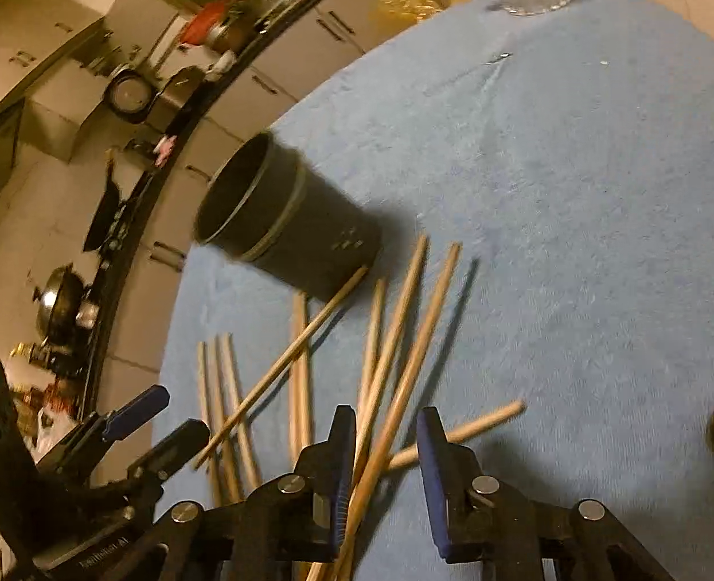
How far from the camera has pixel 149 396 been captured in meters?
0.210

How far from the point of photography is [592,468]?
4.10 inches

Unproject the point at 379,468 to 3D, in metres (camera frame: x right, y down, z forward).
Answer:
(0.010, 0.087, 0.157)

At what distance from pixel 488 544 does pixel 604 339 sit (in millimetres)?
108

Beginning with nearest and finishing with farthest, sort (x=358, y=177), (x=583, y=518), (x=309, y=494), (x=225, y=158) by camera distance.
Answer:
1. (x=583, y=518)
2. (x=309, y=494)
3. (x=358, y=177)
4. (x=225, y=158)

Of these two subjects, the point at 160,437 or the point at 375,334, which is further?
the point at 160,437

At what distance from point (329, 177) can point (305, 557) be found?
312 mm

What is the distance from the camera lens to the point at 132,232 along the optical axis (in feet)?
3.507

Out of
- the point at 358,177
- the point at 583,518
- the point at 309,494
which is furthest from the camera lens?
the point at 358,177

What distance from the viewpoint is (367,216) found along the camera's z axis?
9.47 inches

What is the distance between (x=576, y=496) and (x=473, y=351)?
85 millimetres

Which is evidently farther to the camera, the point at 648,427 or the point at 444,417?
the point at 444,417

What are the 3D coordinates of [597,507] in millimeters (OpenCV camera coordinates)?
(56, 50, 56)

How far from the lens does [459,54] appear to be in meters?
0.282

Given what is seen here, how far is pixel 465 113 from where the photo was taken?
0.782ft

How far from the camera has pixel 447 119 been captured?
25.0 cm

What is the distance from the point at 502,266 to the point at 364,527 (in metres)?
0.159

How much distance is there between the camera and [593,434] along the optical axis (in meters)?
0.110

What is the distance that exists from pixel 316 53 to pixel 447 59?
3.872 ft

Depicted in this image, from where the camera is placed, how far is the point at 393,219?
0.242 metres

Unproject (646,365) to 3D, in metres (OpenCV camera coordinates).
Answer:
(0.118, 0.028, 0.105)

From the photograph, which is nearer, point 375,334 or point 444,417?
point 444,417

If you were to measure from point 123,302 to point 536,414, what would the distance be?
1.149 m
